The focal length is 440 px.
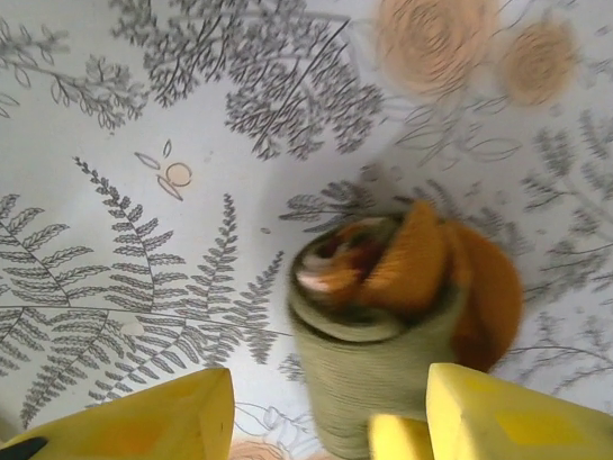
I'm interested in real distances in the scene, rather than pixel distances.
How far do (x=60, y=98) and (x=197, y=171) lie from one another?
0.133ft

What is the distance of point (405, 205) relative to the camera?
0.159 meters

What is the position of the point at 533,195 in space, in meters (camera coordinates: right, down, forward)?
(0.091, -0.014, 0.171)

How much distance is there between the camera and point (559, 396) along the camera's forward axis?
235mm

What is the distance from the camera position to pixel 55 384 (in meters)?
0.155

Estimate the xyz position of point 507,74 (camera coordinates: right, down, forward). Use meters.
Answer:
(0.069, -0.053, 0.147)

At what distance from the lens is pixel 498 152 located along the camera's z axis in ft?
0.522

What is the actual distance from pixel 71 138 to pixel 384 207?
3.96 inches

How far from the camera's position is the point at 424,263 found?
124 millimetres

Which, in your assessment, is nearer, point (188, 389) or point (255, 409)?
point (188, 389)

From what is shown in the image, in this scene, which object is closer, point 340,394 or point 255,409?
point 340,394

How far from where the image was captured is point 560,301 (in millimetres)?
202

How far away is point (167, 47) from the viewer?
0.392 ft

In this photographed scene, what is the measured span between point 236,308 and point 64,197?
0.066 m

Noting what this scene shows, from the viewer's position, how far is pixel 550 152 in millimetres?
165

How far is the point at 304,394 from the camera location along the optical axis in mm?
186

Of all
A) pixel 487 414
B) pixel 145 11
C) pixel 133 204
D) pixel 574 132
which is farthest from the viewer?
pixel 574 132

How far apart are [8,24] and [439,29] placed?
4.66 inches

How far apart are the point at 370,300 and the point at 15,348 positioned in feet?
0.384

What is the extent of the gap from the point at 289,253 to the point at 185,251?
0.035 m

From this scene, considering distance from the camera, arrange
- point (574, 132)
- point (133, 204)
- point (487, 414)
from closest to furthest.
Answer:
1. point (487, 414)
2. point (133, 204)
3. point (574, 132)

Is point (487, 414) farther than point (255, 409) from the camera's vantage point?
No

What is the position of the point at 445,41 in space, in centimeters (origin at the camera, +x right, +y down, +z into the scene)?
(4.4, -6.0, 13.7)
